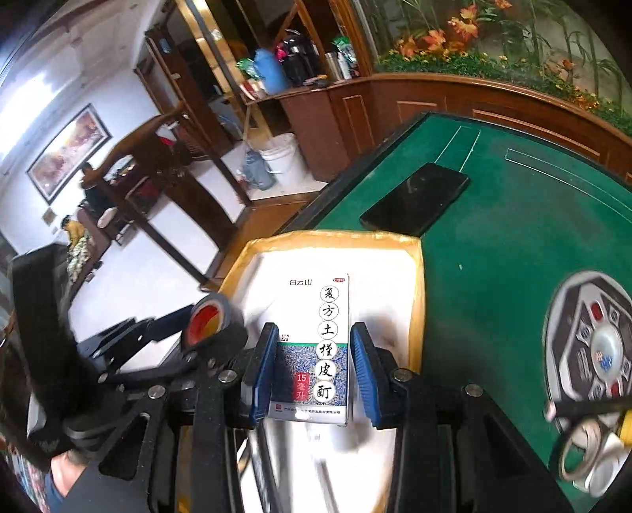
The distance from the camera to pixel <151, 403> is 5.7 centimetres.
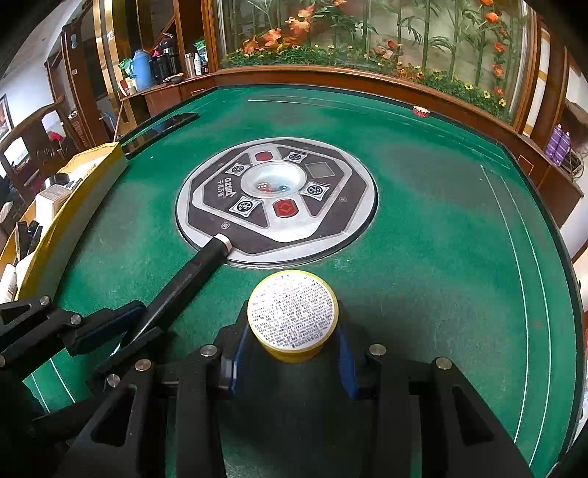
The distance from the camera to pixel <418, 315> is 12.3 centimetres.
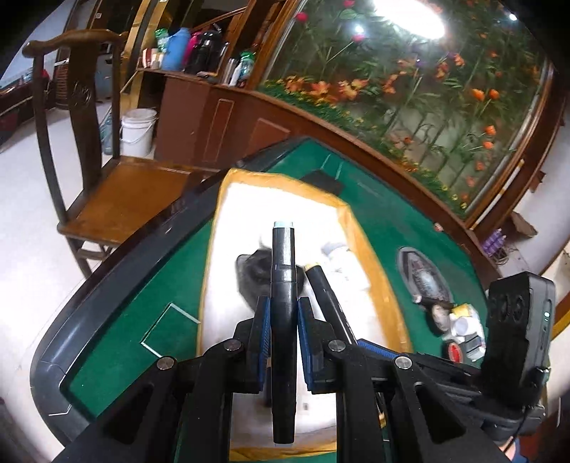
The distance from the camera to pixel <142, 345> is 13.0 centimetres.
